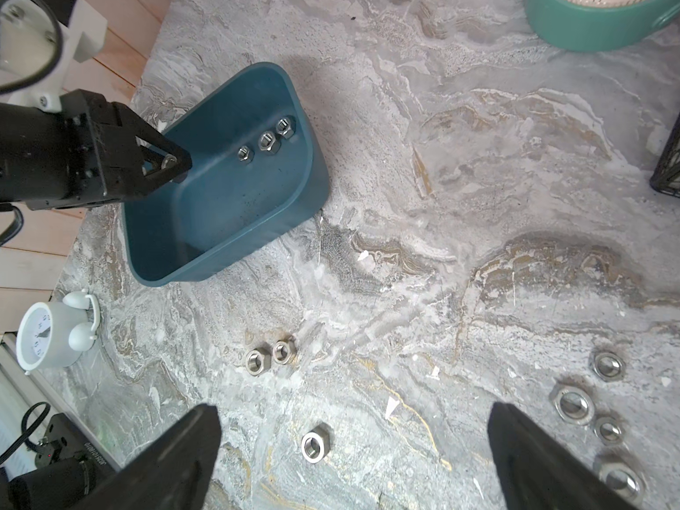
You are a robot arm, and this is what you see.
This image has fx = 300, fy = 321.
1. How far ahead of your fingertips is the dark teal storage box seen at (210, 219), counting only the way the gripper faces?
0.294 m
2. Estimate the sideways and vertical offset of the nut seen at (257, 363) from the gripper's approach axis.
left 0.110 m, down 0.159 m
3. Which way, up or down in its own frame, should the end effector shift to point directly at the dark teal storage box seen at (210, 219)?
down
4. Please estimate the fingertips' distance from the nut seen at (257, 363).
0.260 m
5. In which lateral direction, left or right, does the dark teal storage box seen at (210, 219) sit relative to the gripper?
left
